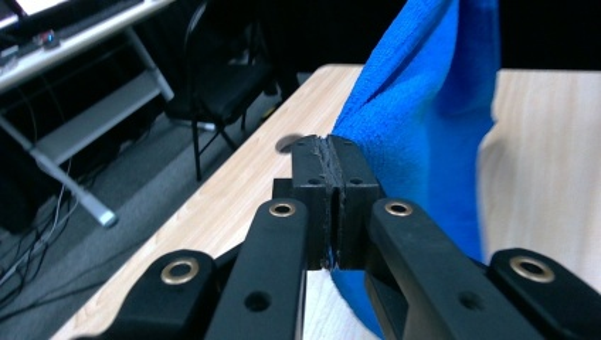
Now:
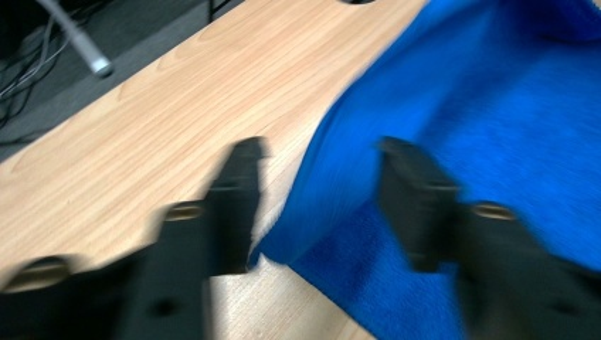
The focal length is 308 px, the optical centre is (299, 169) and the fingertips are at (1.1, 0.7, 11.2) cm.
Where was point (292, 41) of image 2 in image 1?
[256, 184]
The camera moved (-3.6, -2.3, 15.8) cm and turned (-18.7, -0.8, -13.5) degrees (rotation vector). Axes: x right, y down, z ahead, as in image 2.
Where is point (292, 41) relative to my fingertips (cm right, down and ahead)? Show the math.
Match in image 1: (256, 184)
Lens distortion: small
With the camera's turn undone = (256, 184) rotated by (18.7, 0.8, 13.5) degrees = (268, 72)
Shift in y = 72 - 41 = 31 px
Pixels from centre = 72 - 169 = -97 px
Depth = (focal length × move down - pixels from centre × move ahead) / shift = (308 × (-2.3) - (-97) × 15.8) / 31 = (-708.4 - (-1532.6)) / 31 = 824.2 / 31 = 26.6 cm
Right of the camera = (x - centre x) × depth / focal length = (292 - 299) × 26.6 / 308 = -0.6 cm
Down from the camera = (y - centre y) × depth / focal length = (41 - 169) × 26.6 / 308 = -11.1 cm
Offset = (right, down, depth) - fingertips = (-0.6, -11.1, 26.6) - (1.1, 0.7, 11.2) = (-1.7, -11.8, 15.4) cm
Between the fingers? no
